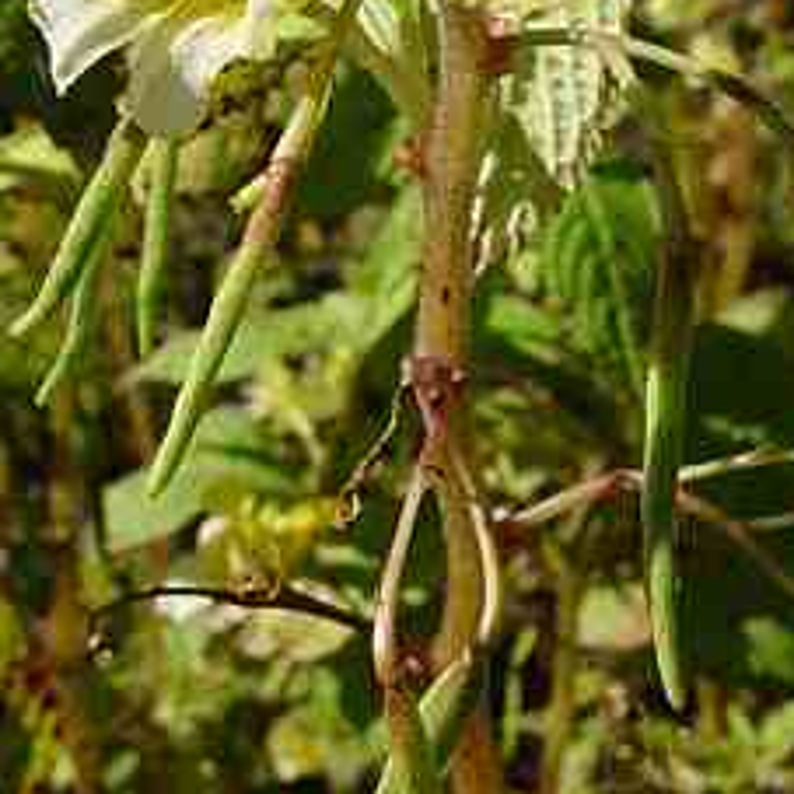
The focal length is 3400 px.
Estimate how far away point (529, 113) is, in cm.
24.5
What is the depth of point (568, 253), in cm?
33.1
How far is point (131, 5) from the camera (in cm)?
23.3
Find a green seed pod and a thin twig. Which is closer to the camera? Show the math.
Green seed pod: pixel (669, 428), depth ≈ 22.5 cm
Thin twig: pixel (243, 599), depth ≈ 25.0 cm
Comparison: 22.5 < 25.0
Closer: green seed pod
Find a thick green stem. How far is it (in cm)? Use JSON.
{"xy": [463, 627], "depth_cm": 25.3}
